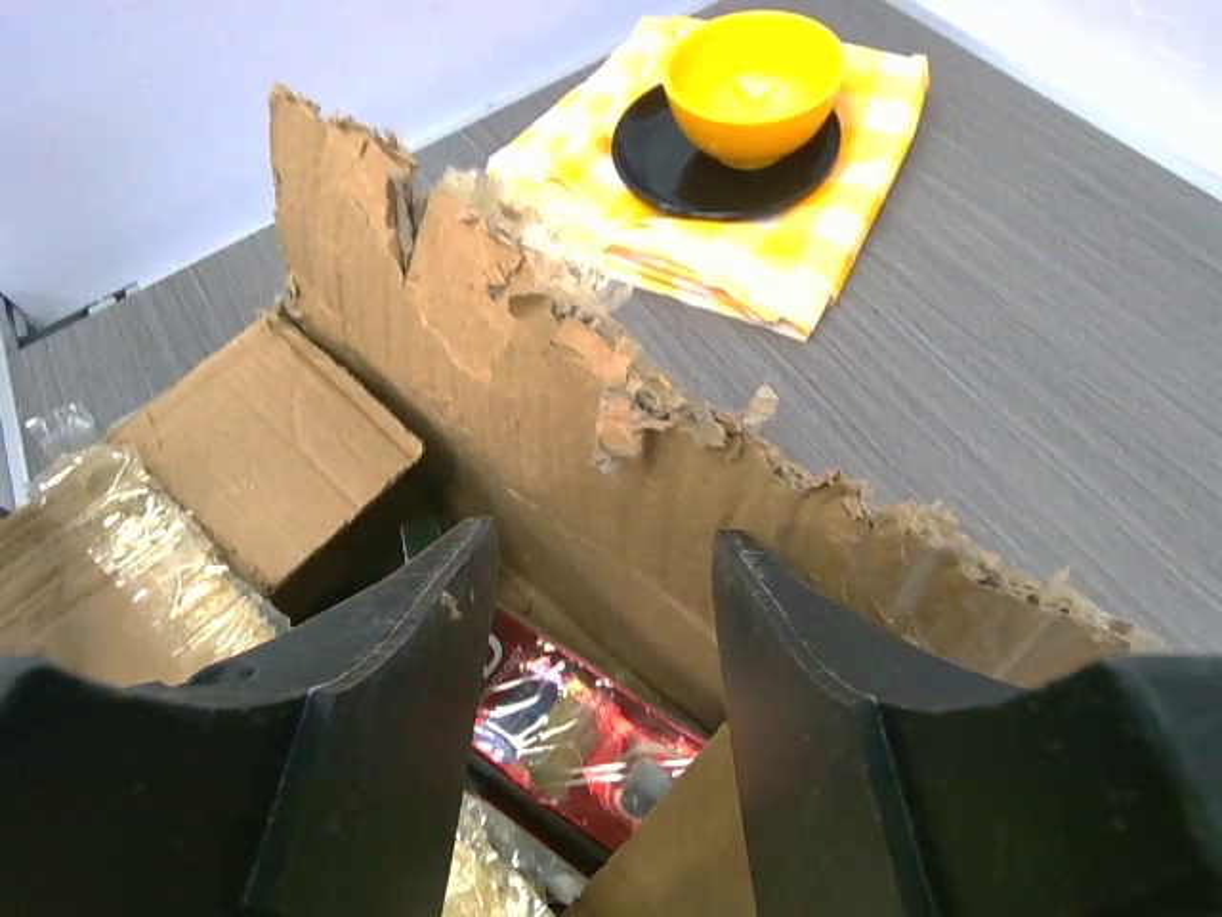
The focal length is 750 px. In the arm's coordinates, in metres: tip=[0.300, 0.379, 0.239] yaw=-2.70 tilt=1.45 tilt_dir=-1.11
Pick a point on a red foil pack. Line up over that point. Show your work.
Red foil pack: at (592, 753)
Spot straight below the gripper: (658, 732)
Offset right in the picture ~ -0.025 m
Offset up in the picture ~ -0.007 m
Picture right, in the arm's axes = (cos(yaw), sin(yaw)) = (cos(-2.70), sin(-2.70)) = (-0.904, -0.427)
Picture up, in the arm's axes = (-sin(yaw), cos(yaw)) = (0.427, -0.904)
Move = offset right * picture right + offset up * picture up = -0.025 * (-0.904, -0.427) + (-0.007) * (0.427, -0.904) = (0.020, 0.017) m
Goal = tip + move = (0.300, 0.379) + (0.020, 0.017) = (0.320, 0.396) m
Length of the move = sqrt(0.020**2 + 0.017**2) = 0.026 m
Lined up to begin with (within 0.02 m)? 0.026 >= 0.02, so no
